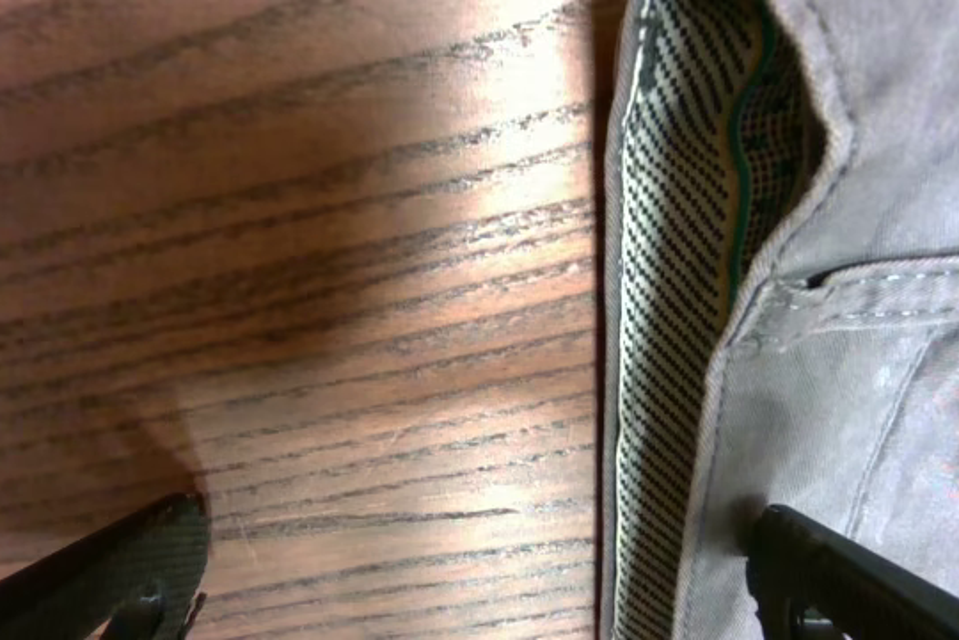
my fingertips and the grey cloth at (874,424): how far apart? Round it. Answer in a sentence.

Measured from the fingertips, the grey cloth at (874,424) is 0.07m away.

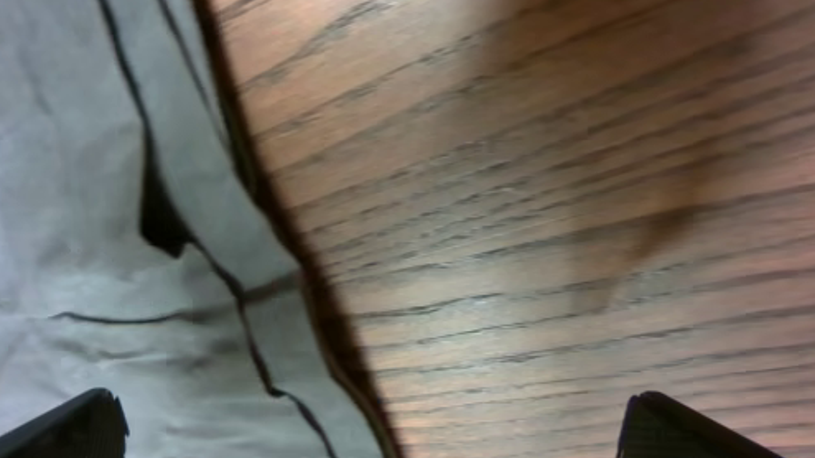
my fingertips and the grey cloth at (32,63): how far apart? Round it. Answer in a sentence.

Measured from the fingertips, the grey cloth at (32,63) is 0.10m away.

